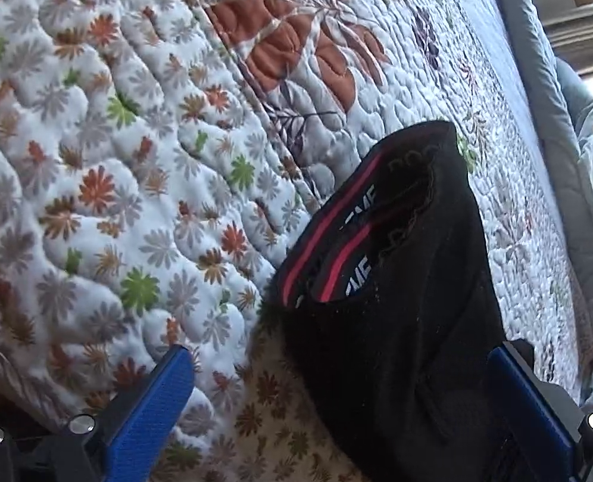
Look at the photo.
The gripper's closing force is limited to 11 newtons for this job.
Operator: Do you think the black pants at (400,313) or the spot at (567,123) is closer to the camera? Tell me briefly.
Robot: The black pants.
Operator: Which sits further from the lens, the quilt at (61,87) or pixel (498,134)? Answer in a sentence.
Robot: Pixel (498,134) sits farther back.
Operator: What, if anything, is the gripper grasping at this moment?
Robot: The gripper does not appear to be grasping anything, although its open jaws are near the black garment.
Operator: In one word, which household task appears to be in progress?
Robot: Folding
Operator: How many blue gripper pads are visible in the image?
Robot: Two pads
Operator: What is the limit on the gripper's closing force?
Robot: 11 newtons
